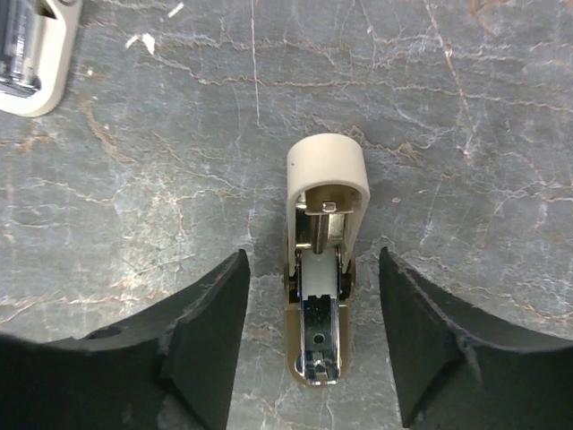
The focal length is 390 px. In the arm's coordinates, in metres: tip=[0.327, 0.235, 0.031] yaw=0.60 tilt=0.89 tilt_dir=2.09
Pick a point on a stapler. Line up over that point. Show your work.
Stapler: pixel (329, 188)
Going straight down, the gripper lands at: (313, 259)
Error right in the image ≈ 0.000 m
Error up in the image ≈ 0.024 m
Image right, in the arm's axes = (cos(yaw), sin(yaw)) = (cos(0.60), sin(0.60)) = (0.825, 0.565)
Image up, in the arm's axes = (-sin(yaw), cos(yaw)) = (-0.565, 0.825)
Move = error right × image right + error up × image up = 0.000 × (0.825, 0.565) + 0.024 × (-0.565, 0.825) = (-0.014, 0.020) m
Goal = tip + move = (0.327, 0.235) + (-0.014, 0.020) = (0.313, 0.255) m
Length of the move = √((-0.014)² + 0.020²) = 0.024 m
Lined up before the move (within 0.02 m)? 0.024 ≥ 0.02, so no
